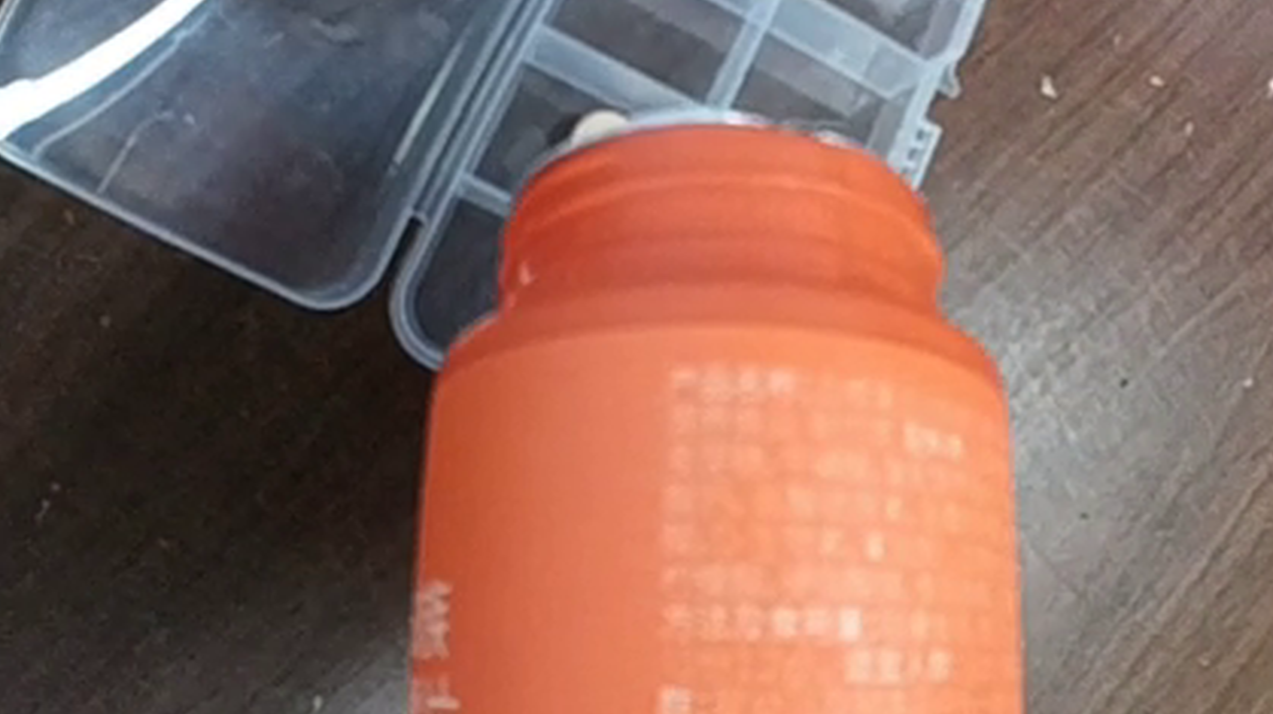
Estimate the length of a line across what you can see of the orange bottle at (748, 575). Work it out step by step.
True size ≈ 4.6 cm
Edges: (420, 575), (1016, 575)
Apparent size = 1016 - 420 = 596 px
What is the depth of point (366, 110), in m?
0.158
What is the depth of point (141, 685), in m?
0.148
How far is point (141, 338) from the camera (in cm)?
14.9
